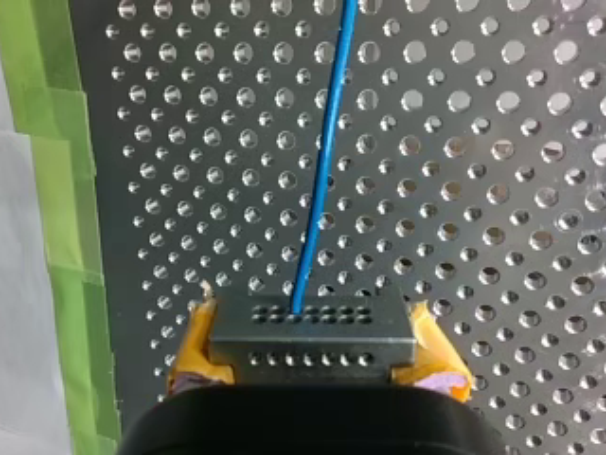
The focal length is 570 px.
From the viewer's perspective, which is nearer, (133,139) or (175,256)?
(133,139)

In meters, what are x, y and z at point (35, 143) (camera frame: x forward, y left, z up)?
(0.328, 0.153, 0.048)

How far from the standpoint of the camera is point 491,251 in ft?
0.878

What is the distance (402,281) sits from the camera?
11.29 inches

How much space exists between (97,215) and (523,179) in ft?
0.758

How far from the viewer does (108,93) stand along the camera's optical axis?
30.2 centimetres

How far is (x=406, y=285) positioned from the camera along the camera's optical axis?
11.30 inches

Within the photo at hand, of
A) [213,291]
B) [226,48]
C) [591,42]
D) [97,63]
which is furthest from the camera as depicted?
[213,291]

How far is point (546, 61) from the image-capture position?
0.769 ft

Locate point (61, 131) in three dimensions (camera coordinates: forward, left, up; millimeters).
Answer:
(320, 134, 53)

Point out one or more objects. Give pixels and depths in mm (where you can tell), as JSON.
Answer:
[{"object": "grey connector", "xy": [313, 328]}, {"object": "green tape", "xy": [55, 190], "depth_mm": 335}, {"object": "blue cable", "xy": [322, 171]}, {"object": "perforated table", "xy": [561, 190], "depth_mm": 249}]

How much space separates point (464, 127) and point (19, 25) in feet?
0.771

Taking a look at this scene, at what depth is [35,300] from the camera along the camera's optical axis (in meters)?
0.376

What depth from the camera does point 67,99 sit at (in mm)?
311

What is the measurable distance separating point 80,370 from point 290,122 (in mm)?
230

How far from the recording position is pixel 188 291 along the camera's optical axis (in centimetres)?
33.0

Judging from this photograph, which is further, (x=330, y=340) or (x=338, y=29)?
(x=338, y=29)

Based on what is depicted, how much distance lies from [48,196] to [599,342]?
30.7 cm
